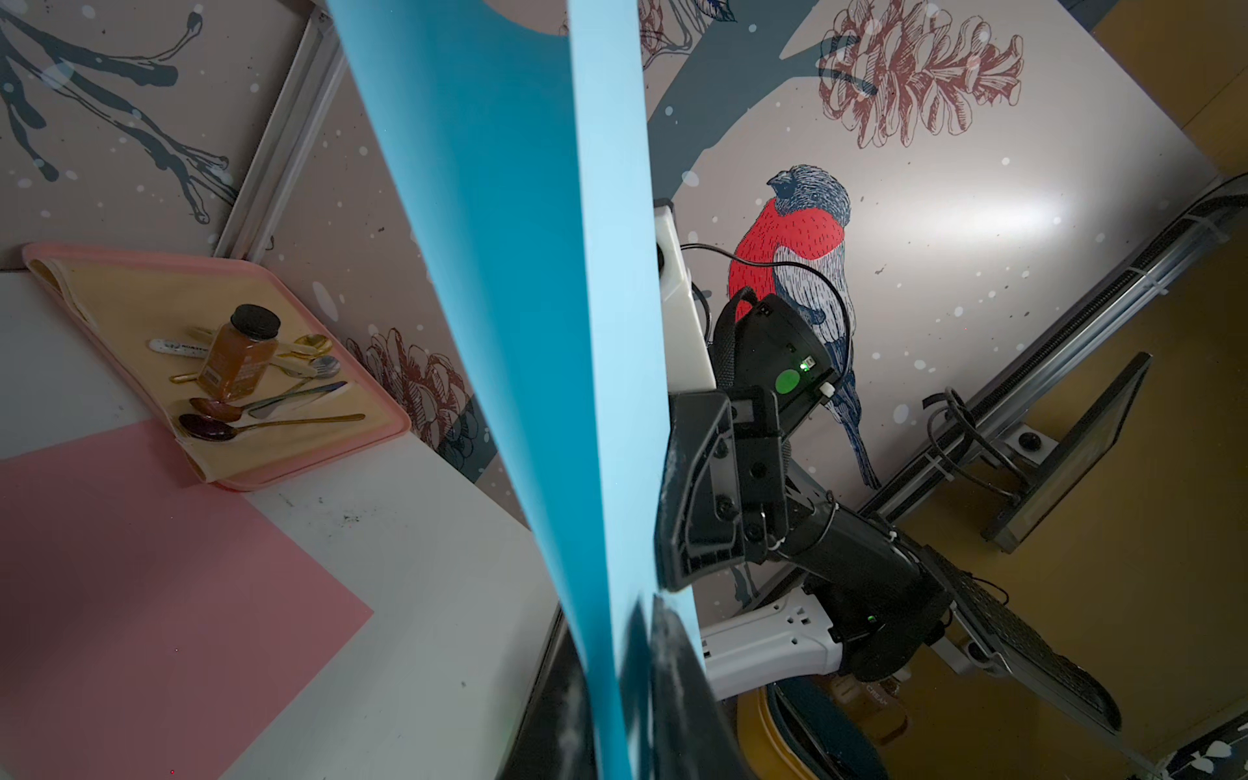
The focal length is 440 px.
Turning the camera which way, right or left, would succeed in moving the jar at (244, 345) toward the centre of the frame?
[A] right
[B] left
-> B
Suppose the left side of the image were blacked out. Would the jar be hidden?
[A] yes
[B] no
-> A
